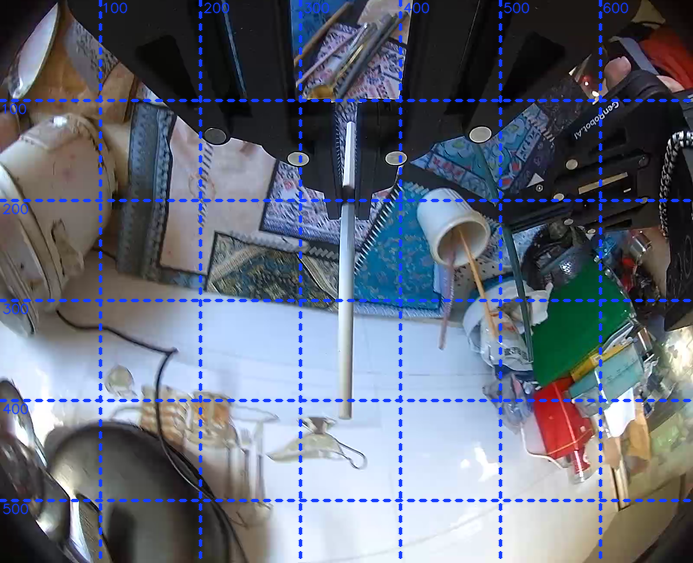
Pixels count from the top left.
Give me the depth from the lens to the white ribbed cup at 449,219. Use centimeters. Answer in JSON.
{"answer_cm": 32.7}
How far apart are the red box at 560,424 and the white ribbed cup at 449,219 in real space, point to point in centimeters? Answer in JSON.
{"answer_cm": 53.3}
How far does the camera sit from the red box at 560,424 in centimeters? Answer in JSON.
{"answer_cm": 39.7}
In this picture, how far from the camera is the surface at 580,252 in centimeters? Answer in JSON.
{"answer_cm": 41.4}
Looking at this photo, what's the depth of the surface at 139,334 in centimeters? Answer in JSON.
{"answer_cm": 28.9}
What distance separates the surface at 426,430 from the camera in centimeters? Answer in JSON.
{"answer_cm": 37.1}
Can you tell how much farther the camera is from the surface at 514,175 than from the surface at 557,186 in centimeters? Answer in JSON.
{"answer_cm": 26.6}
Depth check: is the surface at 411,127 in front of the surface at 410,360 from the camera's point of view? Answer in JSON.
{"answer": true}
